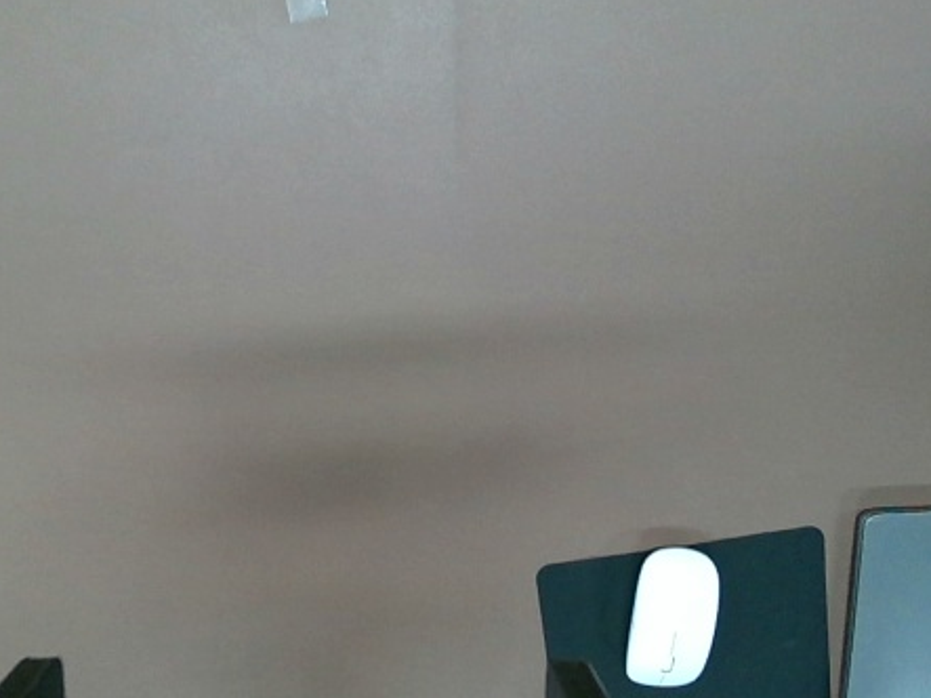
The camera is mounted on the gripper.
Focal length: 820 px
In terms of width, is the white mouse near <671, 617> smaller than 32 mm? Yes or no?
no
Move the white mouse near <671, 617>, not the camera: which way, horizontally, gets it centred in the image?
left
